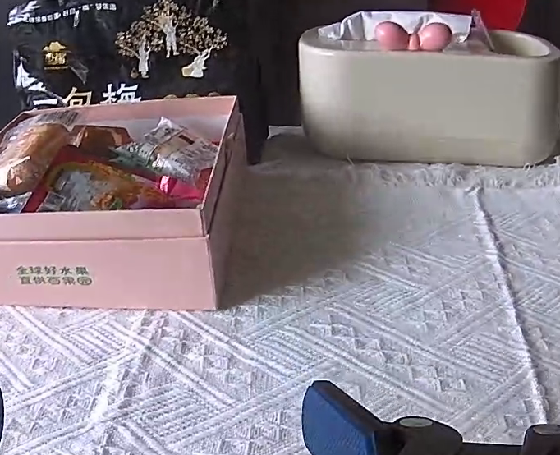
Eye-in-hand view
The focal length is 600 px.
- How far does the camera sit from point (486,195) (meters)? Tell me briefly.
- Roughly 0.474 m from the viewpoint.
- How far back from the lens is point (94,29) (meters)? Tell me briefly.
- Maybe 0.516 m.
- What is the depth value of point (86,195) (meters)? Answer in a sentence.
- The depth is 0.388 m.
- Which sits in front relative to the camera, point (394,440) or point (491,144)? Tell me briefly.
- Going with point (394,440).
- How far from the camera would you say point (259,312) is (meters)? Tell me briefly.
- Estimated at 0.360 m.
- what's the real distance point (394,440) to point (520,153)
(in meters) Tell me briefly.
- Roughly 0.462 m.
- How far back from the lens is point (520,153) (meters)? Tell me briefly.
- Looks like 0.506 m.
- Based on this photo, what's the distance between point (86,195) and point (491,144) (meters)? Tell me briefly.
- Close to 0.336 m.
